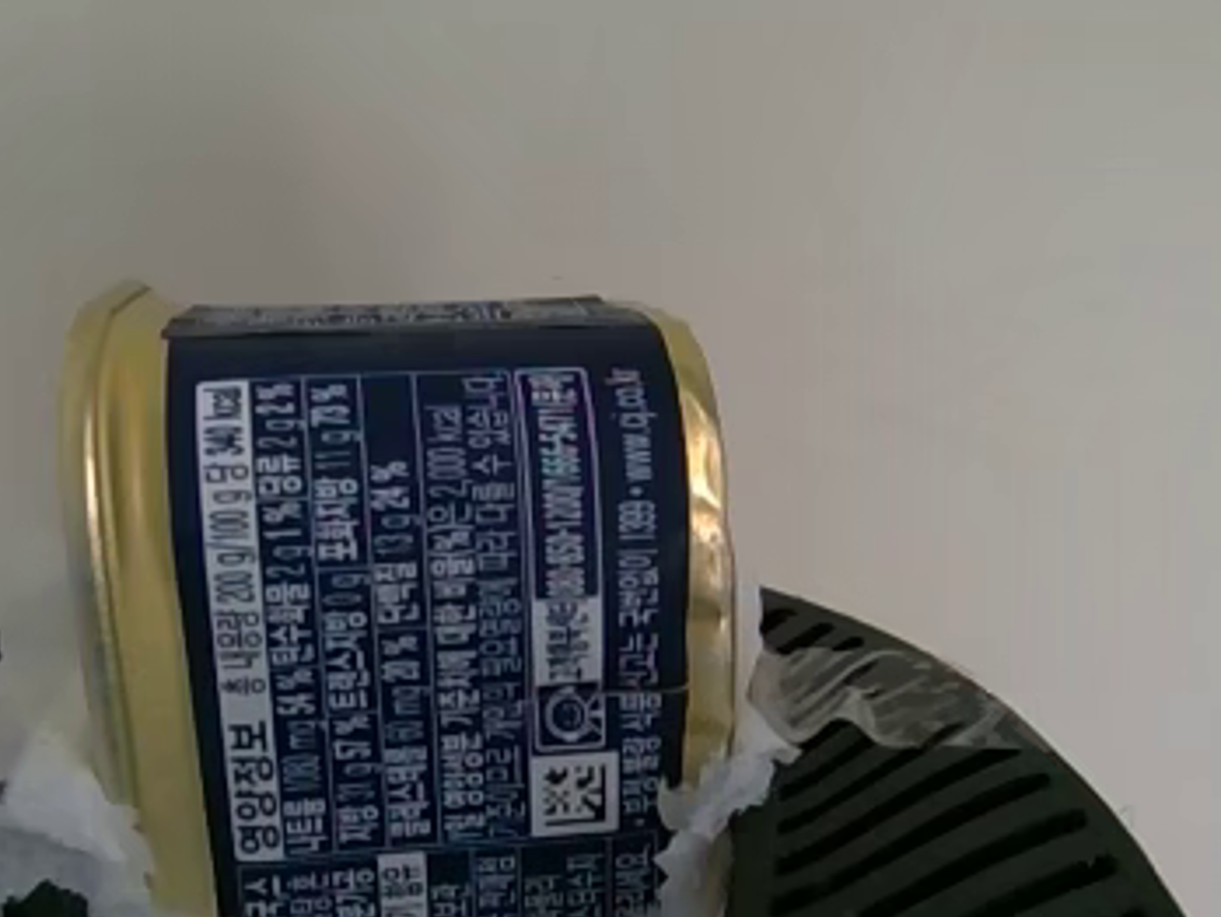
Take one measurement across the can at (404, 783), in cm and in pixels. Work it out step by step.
Real span: about 4.5 cm
Edges: (142, 820), (727, 739)
Span in the image = sqrt((727 - 142)^2 + (820 - 739)^2) = 591 px
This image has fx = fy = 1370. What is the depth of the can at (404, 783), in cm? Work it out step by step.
Depth = focal length * real span / span in the image = 1370 * 4.5 / 591 = 10.4 cm
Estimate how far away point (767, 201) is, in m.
0.239
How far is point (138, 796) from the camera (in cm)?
10.2
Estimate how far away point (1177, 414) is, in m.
0.251
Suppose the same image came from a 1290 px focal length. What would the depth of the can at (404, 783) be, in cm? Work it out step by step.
Depth = focal length * real span / span in the image = 1290 * 4.5 / 591 = 9.8 cm
